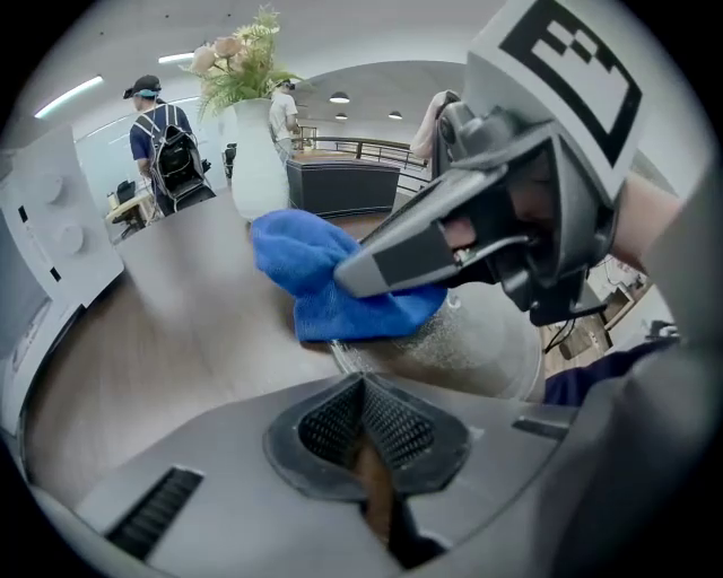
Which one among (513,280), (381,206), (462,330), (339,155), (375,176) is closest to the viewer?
(513,280)

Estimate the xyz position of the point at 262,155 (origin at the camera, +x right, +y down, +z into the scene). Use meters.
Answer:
(-0.154, -0.211, 0.206)

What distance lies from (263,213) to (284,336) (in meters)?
0.23

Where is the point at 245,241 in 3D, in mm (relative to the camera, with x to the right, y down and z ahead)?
(-177, -74, 230)

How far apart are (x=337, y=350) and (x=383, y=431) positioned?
7.7 cm

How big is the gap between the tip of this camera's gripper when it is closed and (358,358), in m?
0.02

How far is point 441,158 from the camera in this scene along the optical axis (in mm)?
425

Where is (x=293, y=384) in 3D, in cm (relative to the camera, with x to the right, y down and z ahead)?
(-4.8, 6.9, 10.8)

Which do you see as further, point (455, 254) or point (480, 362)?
point (480, 362)

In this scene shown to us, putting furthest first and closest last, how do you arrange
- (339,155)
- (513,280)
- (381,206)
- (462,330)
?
(339,155) > (381,206) > (462,330) > (513,280)

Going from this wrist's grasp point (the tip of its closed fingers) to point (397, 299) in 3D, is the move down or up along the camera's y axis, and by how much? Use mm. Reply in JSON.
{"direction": "up", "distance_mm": 45}

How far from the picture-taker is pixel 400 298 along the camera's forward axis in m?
0.14

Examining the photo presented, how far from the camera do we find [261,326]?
137mm

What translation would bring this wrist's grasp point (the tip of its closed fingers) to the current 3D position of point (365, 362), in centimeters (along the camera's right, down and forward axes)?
(-0.4, 0.3, 1.3)

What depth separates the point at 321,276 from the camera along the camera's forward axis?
0.12 metres

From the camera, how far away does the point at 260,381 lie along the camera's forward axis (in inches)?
4.16

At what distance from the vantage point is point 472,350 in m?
0.14

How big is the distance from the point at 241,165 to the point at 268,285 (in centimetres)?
20.9

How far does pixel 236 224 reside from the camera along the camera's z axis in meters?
0.27

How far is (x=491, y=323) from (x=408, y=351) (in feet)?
0.38

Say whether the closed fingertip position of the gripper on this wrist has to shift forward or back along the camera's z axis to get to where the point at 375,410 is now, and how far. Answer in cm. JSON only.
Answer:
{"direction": "back", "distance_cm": 4.6}

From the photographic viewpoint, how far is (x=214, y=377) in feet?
0.32

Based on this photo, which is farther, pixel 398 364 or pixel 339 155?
pixel 339 155

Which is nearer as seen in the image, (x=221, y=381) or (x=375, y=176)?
(x=221, y=381)

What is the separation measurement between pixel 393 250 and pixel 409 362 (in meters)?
0.09

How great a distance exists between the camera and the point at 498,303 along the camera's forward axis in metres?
0.19

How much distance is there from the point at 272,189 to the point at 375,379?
30.5 centimetres
